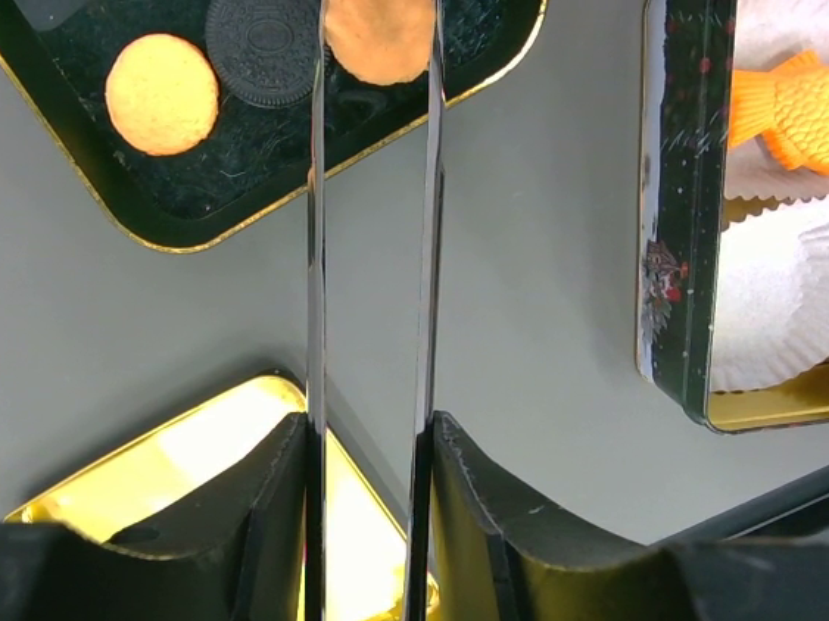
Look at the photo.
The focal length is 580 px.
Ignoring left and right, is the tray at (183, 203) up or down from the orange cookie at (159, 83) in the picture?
down
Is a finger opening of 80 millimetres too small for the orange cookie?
no
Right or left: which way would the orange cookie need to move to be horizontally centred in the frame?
right
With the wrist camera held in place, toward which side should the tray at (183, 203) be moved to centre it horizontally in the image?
right
